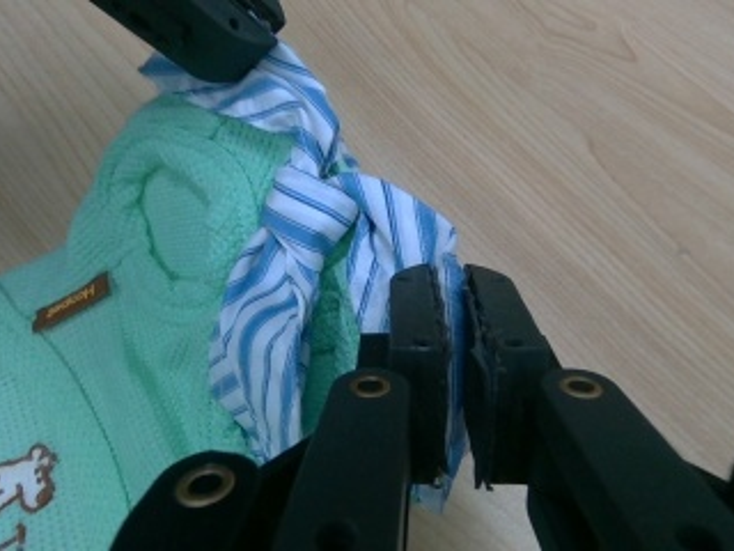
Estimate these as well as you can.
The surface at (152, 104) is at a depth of 14 centimeters.
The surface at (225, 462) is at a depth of 6 centimeters.
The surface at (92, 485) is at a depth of 17 centimeters.
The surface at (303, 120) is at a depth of 11 centimeters.
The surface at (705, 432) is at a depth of 15 centimeters.
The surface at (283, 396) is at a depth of 9 centimeters.
